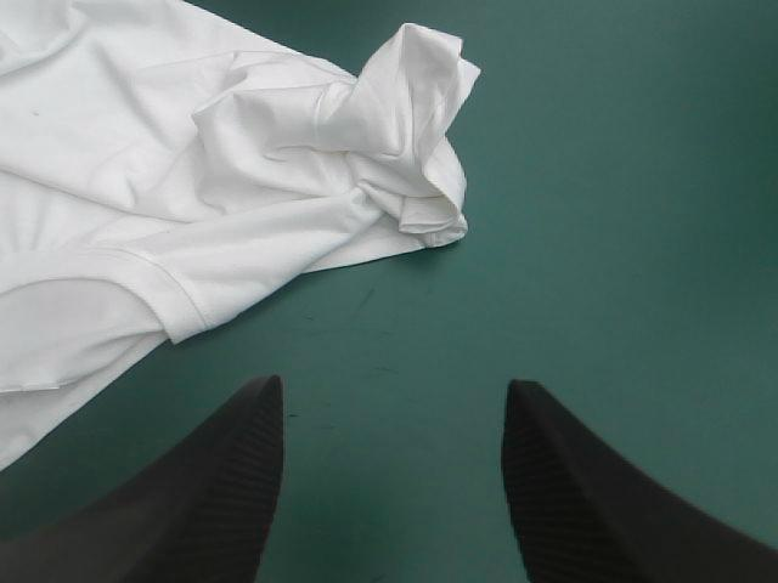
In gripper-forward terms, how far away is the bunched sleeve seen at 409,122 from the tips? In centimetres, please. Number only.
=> 24.0
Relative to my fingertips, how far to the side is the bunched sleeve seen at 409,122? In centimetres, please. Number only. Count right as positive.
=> 1.0
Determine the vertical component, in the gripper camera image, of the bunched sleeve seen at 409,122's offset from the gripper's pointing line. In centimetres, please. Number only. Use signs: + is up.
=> 2.8
